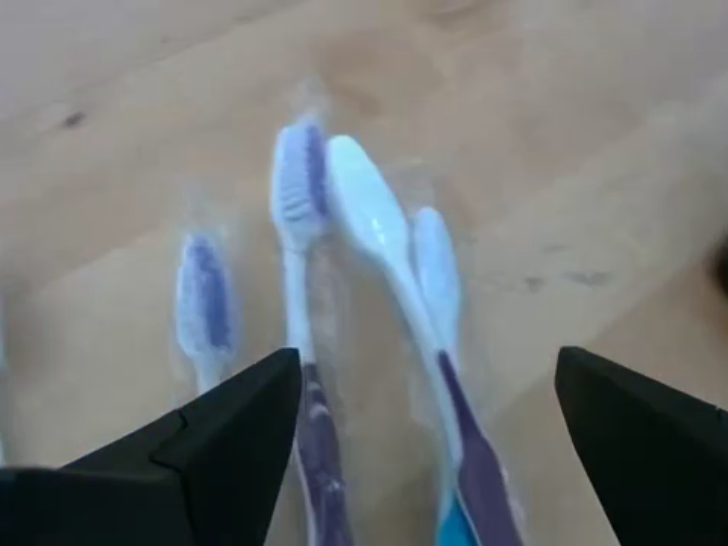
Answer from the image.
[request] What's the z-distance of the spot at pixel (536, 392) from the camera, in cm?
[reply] 13.8
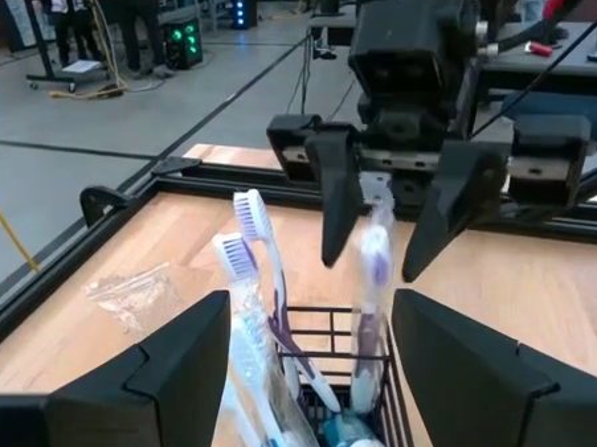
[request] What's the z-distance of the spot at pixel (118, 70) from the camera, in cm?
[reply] 426.6
